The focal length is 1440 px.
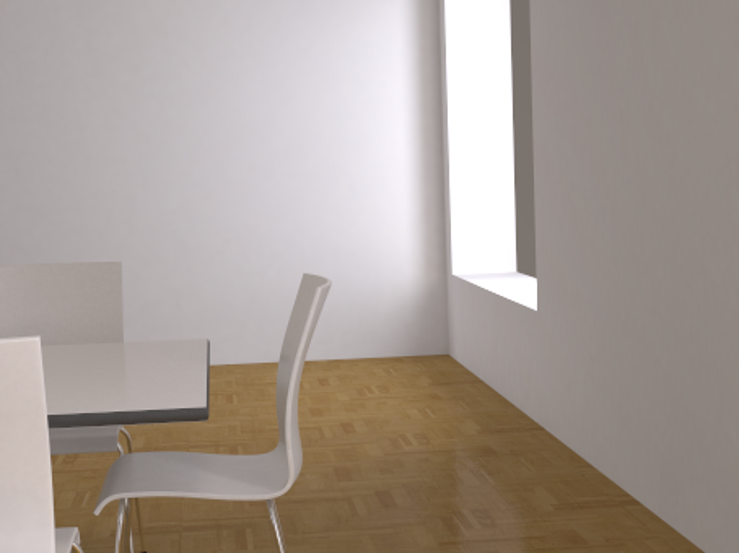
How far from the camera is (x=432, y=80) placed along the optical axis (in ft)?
29.4

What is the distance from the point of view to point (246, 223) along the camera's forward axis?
8.90 m

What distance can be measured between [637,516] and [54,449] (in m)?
1.98

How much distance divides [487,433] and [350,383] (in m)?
1.74

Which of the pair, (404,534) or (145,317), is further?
(145,317)

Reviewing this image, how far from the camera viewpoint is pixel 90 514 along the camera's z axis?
16.8ft

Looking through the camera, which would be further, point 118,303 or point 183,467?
point 118,303

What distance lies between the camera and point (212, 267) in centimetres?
889

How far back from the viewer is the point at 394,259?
29.6 ft

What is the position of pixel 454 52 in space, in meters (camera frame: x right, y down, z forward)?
(0.52, -1.36, 8.73)

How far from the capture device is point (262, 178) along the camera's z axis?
8893 mm

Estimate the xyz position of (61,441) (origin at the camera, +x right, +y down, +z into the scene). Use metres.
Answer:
(-0.86, 0.46, 4.02)

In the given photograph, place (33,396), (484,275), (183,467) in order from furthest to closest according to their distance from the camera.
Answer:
(484,275), (183,467), (33,396)

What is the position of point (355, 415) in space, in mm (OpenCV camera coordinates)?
(-67, 671, 6971)

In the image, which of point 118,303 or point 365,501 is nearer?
point 118,303

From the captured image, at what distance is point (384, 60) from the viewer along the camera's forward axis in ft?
29.3

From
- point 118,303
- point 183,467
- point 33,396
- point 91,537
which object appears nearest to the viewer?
point 33,396

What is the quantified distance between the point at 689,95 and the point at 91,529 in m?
2.43

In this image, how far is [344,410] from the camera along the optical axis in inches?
280

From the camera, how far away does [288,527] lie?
4.84 m

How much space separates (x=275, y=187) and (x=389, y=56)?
42.5 inches

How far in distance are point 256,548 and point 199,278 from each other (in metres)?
4.44

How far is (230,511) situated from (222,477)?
5.44ft
